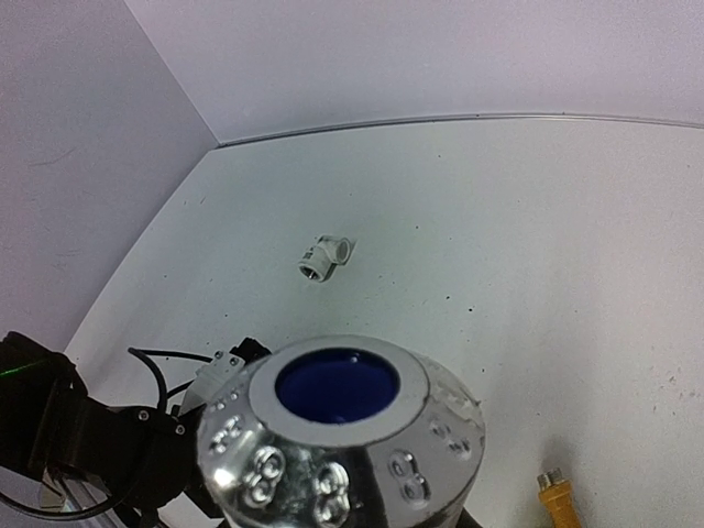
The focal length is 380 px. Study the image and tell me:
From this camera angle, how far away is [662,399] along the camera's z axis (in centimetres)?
23.6

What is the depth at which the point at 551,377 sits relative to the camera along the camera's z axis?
29.8cm

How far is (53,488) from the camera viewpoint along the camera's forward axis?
0.403 metres

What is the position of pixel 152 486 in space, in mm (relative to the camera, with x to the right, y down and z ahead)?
(-101, 117, 159)

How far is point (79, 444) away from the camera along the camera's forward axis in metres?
0.139

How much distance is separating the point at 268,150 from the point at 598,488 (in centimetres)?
79.7

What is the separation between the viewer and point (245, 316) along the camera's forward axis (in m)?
0.496

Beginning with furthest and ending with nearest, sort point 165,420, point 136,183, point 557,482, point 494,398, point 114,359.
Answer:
point 136,183, point 114,359, point 494,398, point 557,482, point 165,420

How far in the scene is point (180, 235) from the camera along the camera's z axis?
27.87 inches

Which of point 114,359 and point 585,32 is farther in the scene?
point 114,359

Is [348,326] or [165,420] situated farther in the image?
[348,326]

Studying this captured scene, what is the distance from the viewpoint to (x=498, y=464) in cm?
27.2

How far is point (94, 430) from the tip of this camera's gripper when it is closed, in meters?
0.140

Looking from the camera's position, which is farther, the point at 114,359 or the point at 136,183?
the point at 136,183

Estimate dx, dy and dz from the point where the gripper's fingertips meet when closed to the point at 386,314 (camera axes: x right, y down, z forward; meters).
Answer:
(0.045, 0.003, 0.320)

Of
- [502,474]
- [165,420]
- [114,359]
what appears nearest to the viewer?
[165,420]

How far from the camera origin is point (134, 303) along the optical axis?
630 millimetres

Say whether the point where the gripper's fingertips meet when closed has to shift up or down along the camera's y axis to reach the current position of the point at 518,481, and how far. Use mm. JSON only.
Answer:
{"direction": "down", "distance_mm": 128}

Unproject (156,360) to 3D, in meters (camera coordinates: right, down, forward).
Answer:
(-0.282, 0.144, 0.512)

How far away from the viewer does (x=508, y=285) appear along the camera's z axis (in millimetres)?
375

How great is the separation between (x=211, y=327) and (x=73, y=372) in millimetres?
304

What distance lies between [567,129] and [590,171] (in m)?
0.104

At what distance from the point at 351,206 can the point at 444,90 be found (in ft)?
0.924

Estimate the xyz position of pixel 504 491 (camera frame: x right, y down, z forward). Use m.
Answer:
(0.132, 0.187, 0.255)

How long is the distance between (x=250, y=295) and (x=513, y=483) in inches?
15.76

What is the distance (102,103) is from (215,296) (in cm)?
54.7

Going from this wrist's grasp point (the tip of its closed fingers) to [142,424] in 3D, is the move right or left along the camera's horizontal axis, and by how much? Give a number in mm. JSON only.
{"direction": "left", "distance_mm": 108}
